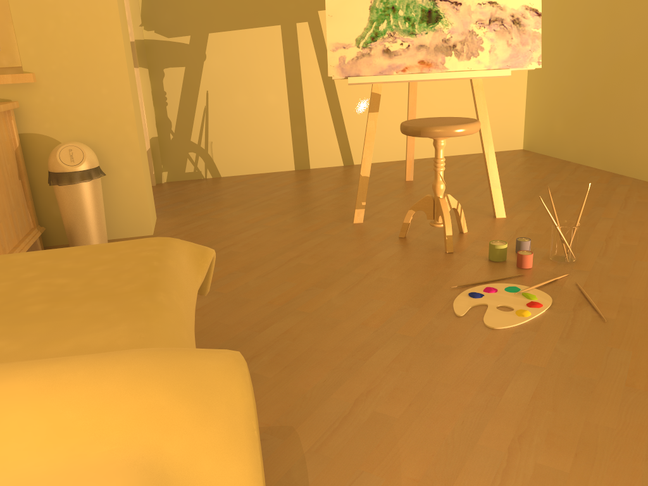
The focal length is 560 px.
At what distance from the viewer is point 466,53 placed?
277cm

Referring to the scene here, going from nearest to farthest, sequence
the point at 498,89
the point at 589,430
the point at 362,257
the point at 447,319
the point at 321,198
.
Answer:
the point at 589,430
the point at 447,319
the point at 362,257
the point at 321,198
the point at 498,89

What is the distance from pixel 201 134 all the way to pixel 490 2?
2297mm

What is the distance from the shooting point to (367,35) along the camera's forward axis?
2.78m

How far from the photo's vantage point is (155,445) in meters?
0.67

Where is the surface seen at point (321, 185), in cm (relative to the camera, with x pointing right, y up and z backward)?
(-2, 39, -387)

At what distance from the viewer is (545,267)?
2251 mm

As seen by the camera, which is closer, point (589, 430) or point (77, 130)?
point (589, 430)

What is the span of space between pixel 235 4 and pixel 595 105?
8.61ft

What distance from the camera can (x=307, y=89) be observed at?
14.0ft

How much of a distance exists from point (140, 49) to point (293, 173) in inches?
54.9

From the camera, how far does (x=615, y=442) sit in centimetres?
125

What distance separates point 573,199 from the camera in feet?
10.5

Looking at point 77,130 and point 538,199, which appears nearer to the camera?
point 77,130

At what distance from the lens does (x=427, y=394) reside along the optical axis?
1.46 m

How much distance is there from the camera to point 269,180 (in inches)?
162

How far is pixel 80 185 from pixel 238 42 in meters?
2.01

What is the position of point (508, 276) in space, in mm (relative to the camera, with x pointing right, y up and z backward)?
(709, -128, -2158)

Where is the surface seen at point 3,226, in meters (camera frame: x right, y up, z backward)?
(-1.34, 0.07, -2.34)

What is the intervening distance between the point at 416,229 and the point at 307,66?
1984 mm

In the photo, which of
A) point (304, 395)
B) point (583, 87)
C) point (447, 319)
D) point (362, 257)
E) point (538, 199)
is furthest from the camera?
point (583, 87)

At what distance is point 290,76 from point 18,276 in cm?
330

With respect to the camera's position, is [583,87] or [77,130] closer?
[77,130]
